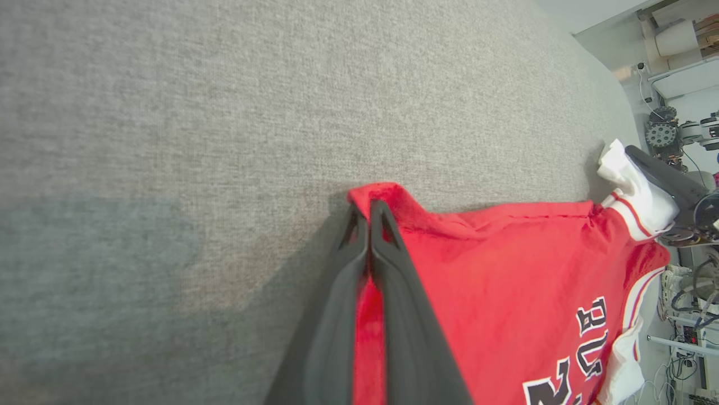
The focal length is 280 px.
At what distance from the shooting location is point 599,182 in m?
0.27

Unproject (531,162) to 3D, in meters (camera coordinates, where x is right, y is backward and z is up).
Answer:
(0.120, -0.191, 0.023)

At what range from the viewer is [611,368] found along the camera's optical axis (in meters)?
0.24

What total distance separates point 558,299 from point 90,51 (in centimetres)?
27.0

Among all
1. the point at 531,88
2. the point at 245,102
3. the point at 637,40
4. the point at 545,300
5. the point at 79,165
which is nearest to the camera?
the point at 79,165

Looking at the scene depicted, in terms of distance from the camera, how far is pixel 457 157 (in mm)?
146

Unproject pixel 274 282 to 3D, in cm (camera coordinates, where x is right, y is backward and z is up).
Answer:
(-2.8, -9.0, -2.9)

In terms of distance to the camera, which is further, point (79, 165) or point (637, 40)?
point (637, 40)

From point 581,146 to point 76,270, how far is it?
1.136ft

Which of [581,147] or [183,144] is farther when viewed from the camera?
[581,147]

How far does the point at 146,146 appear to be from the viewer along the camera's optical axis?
76 mm

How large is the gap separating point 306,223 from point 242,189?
24 millimetres

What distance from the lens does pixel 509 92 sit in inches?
7.51

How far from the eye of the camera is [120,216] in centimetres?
7.1

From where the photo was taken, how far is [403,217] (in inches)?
4.69

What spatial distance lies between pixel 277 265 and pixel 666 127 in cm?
288.6

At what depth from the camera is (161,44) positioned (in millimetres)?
80

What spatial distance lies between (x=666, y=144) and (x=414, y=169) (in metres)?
2.85

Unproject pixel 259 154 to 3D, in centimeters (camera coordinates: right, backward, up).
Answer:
(-3.3, -9.2, 1.4)

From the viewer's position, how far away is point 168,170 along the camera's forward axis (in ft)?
0.26

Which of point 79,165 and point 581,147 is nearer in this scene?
point 79,165

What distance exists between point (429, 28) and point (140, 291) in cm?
17.2

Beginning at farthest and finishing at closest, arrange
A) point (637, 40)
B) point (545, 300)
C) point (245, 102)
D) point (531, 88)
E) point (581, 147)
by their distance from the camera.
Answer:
point (637, 40), point (581, 147), point (531, 88), point (545, 300), point (245, 102)
